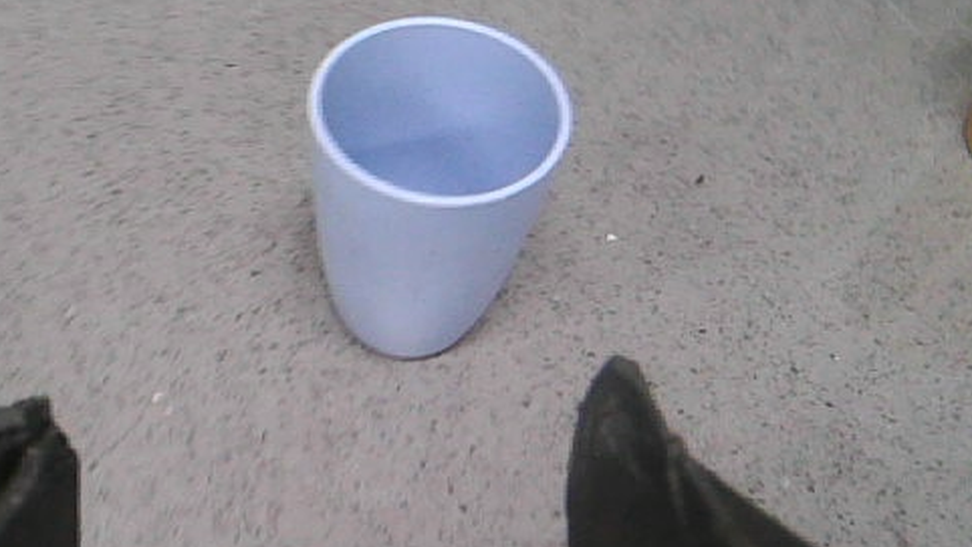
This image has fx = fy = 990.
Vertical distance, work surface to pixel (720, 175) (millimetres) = 0
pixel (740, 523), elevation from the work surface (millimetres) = 231
